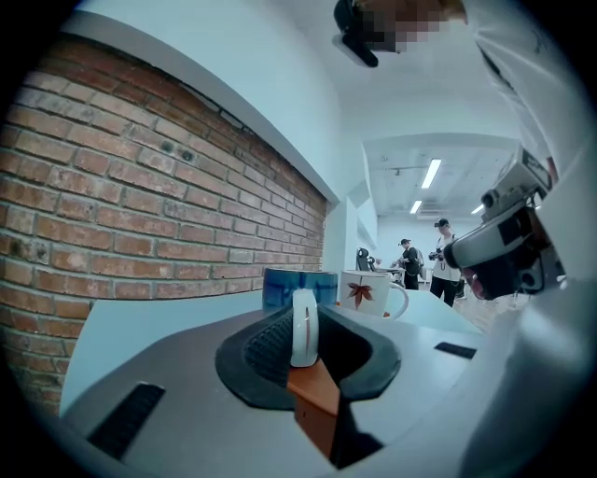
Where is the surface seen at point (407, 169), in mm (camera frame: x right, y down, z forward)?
(2388, -1542, 2556)

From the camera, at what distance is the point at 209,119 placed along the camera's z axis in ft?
1.184

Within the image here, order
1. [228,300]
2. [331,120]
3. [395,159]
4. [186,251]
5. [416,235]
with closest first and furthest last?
[186,251], [228,300], [331,120], [395,159], [416,235]

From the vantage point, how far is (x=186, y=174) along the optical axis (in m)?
0.336

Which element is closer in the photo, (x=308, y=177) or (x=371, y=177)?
(x=308, y=177)

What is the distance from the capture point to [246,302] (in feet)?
1.451

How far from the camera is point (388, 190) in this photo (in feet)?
11.945

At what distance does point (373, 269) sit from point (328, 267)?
82.22 inches

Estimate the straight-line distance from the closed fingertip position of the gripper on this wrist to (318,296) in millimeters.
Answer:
8

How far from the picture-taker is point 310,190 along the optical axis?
0.981m

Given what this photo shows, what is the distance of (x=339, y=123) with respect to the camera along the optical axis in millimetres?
1237

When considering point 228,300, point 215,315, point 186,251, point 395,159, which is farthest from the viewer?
point 395,159

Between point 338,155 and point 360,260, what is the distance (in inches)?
71.45

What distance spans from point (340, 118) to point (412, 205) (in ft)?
13.860

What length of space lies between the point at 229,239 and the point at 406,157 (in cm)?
338.5

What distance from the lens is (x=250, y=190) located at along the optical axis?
55.2 centimetres

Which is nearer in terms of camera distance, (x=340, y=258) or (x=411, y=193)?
(x=340, y=258)

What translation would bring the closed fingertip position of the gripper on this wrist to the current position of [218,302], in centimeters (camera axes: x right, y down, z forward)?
(-27.1, 15.2, 27.9)

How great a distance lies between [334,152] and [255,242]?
97.5cm

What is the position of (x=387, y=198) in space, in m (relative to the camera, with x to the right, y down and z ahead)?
(2.799, -1.276, 4.072)

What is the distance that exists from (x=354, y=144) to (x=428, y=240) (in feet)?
14.990

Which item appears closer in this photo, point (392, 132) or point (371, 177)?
point (392, 132)

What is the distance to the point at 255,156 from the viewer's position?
0.558 metres

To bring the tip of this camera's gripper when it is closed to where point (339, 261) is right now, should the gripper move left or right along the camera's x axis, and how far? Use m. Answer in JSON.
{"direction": "right", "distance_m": 0.293}

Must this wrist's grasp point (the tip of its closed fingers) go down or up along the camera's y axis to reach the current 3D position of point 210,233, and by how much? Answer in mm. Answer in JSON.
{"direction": "up", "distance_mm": 66}

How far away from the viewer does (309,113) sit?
697 millimetres

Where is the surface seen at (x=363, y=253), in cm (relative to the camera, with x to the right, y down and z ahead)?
(114.1, 29.2, 246.0)
